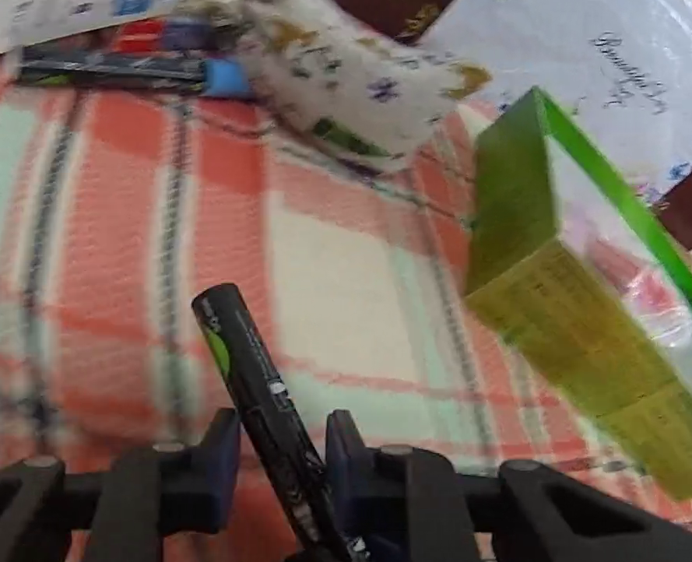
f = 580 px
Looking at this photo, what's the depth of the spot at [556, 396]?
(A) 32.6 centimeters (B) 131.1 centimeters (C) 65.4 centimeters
(A)
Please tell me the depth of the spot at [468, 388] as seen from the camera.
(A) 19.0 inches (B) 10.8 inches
(B)
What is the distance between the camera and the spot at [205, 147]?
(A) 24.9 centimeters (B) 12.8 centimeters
(A)
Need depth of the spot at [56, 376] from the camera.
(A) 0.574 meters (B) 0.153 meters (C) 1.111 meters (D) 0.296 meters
(B)
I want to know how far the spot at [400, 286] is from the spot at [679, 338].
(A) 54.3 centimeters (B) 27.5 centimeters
(B)
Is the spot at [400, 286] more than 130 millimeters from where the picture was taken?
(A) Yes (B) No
(A)
